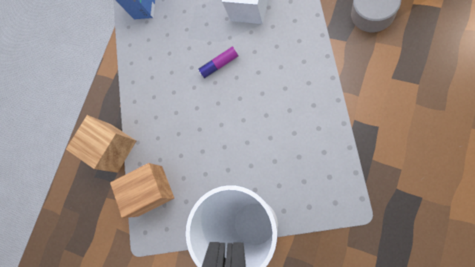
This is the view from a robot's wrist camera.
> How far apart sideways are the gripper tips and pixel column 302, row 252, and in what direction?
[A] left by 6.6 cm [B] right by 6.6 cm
B
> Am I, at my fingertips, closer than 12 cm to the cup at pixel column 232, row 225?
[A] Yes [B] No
B
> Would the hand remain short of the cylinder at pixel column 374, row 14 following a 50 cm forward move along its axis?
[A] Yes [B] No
B
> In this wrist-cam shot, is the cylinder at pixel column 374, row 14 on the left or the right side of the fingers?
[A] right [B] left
A
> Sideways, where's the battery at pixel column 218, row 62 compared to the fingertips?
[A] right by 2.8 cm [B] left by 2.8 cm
B
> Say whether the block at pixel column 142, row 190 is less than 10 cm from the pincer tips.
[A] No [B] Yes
A
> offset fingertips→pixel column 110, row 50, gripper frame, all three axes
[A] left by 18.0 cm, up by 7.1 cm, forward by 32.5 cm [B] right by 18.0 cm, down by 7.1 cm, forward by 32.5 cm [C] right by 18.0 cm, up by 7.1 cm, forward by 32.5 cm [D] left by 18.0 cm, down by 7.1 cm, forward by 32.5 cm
A
